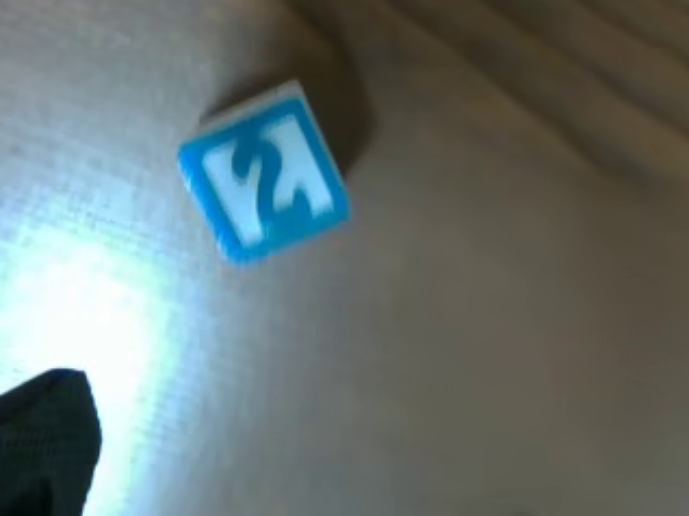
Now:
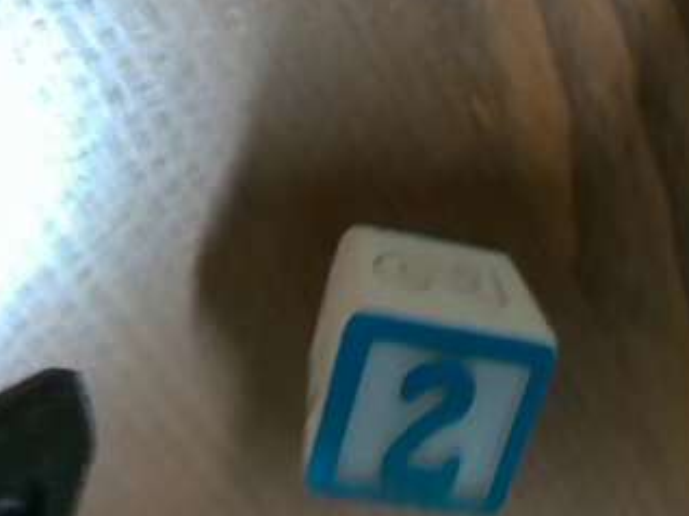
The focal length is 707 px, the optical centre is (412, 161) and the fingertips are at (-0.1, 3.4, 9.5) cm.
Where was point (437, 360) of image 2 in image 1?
[239, 144]
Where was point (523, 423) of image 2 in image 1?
[317, 147]
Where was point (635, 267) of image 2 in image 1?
[378, 32]
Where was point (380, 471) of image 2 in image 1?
[262, 227]
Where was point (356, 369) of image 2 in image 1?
[204, 180]
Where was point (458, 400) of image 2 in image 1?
[271, 157]
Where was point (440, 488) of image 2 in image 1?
[305, 215]
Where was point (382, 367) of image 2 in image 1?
[216, 169]
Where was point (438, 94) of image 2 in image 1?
[183, 28]
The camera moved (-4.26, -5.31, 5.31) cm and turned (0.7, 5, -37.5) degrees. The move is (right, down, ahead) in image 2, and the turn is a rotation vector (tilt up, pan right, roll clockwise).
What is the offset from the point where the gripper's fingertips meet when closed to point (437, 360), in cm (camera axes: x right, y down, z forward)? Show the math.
Match in image 1: (239, 144)
Lens distortion: small
Without the rotation = (239, 144) rotated by (-0.7, -5, 37.5) degrees = (222, 28)
Shift in y = 28 − 360 = -332 px
Pixels from centre = 28 − 161 = -133 px
Depth = (focal length × move down − pixels from centre × move ahead) ÷ shift = (707 × (-5.31) − (-133) × 5.31) ÷ (-332) = (-3754.17 − (-706.23)) ÷ (-332) = -3047.94 ÷ (-332) = 9.2 cm
Right of the camera = (x − centre x) × depth ÷ focal length = (437 − 412) × 9.2 ÷ 707 = 0.3 cm
Down from the camera = (y − centre y) × depth ÷ focal length = (360 − 161) × 9.2 ÷ 707 = 2.6 cm
Offset = (right, down, depth) − fingertips = (0.3, 2.6, 9.2) − (-0.1, 3.4, 9.5) = (0.4, -0.8, -0.3) cm
Between the fingers? yes
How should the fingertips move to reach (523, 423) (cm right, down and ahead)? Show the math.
Match in image 1: (317, 147)
Lens distortion: small
Without the rotation = (317, 147) rotated by (-0.7, -5, 37.5) degrees = (284, 80)
Shift in y = 80 − 423 = -343 px
Pixels from centre = 80 − 161 = -81 px
Depth = (focal length × move down − pixels from centre × move ahead) ÷ shift = (707 × (-5.31) − (-81) × 5.31) ÷ (-343) = (-3754.17 − (-430.11)) ÷ (-343) = -3324.06 ÷ (-343) = 9.7 cm
Right of the camera = (x − centre x) × depth ÷ focal length = (523 − 412) × 9.7 ÷ 707 = 1.5 cm
Down from the camera = (y − centre y) × depth ÷ focal length = (423 − 161) × 9.7 ÷ 707 = 3.6 cm
Offset = (right, down, depth) − fingertips = (1.5, 3.6, 9.7) − (-0.1, 3.4, 9.5) = (1.6, 0.2, 0.2) cm
Between the fingers? yes
